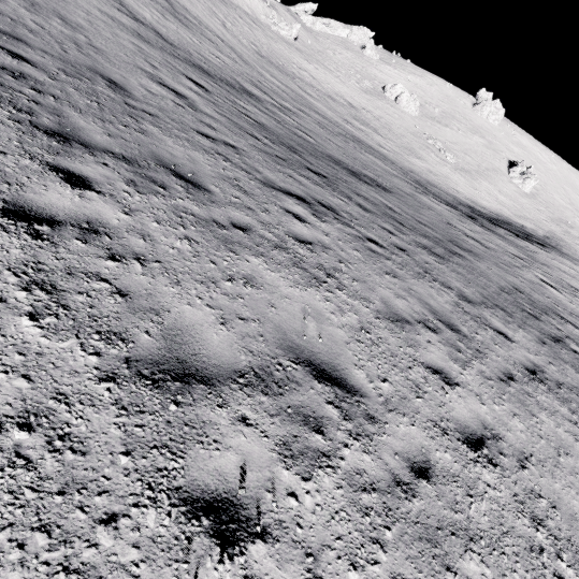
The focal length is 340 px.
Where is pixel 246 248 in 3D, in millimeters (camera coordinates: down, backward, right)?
(-607, -5133, -639)

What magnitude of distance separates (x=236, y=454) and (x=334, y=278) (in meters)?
3.70

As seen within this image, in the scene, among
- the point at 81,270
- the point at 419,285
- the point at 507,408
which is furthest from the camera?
the point at 419,285

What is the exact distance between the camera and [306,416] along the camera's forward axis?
3.39 meters

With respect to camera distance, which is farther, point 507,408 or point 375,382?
point 507,408

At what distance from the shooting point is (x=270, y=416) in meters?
3.16

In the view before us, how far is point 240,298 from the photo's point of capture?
417cm

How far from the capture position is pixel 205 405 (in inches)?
114

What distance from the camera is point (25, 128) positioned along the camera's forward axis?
4524 mm

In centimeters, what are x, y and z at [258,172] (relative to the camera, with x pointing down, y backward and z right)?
(-280, -825, -74)

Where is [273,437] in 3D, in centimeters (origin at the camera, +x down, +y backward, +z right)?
(130, -302, -14)

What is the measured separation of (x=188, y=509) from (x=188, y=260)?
2698mm

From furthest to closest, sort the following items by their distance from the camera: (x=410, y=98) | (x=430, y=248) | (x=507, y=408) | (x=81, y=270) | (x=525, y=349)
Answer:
(x=410, y=98)
(x=430, y=248)
(x=525, y=349)
(x=507, y=408)
(x=81, y=270)

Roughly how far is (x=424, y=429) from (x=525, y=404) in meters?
3.22

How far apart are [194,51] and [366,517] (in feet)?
70.5

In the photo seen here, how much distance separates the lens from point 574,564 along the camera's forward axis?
3.85 meters

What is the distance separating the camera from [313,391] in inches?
145

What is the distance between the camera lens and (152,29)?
51.6ft

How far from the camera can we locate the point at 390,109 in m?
53.7

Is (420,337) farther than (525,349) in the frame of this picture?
No

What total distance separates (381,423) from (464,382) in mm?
2439

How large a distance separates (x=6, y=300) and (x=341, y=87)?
56.0 metres

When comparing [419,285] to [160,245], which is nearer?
[160,245]
